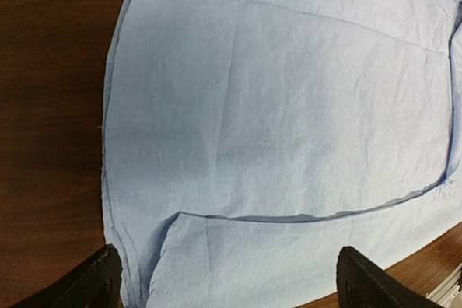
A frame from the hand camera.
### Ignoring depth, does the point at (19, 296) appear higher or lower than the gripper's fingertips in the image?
lower

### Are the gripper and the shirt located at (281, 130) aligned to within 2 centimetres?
no

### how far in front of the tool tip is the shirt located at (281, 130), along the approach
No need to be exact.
11 centimetres

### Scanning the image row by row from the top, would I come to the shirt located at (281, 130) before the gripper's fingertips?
yes

